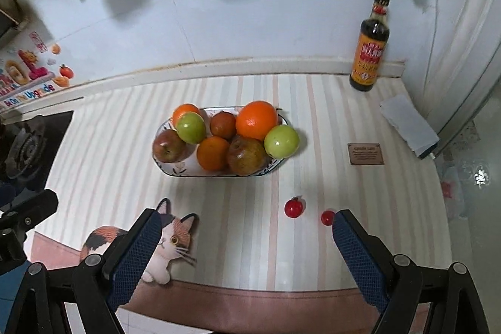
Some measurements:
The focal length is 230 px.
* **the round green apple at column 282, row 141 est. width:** 58 millimeters.
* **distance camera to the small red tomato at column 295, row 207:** 363 millimeters.
